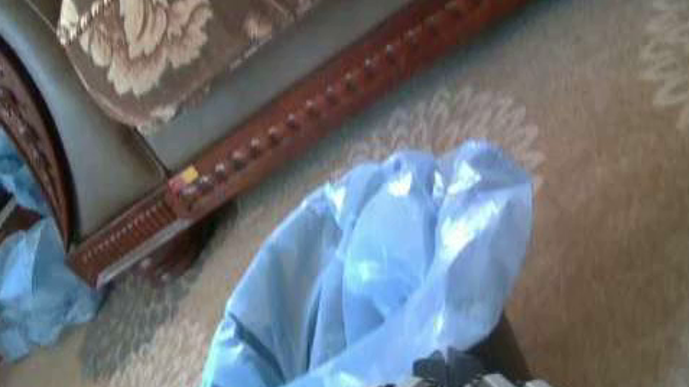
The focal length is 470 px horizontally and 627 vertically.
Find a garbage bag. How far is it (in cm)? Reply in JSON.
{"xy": [32, 292], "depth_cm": 99.5}
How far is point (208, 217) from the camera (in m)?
1.072
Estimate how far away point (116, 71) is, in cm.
68.3
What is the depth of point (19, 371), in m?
1.111
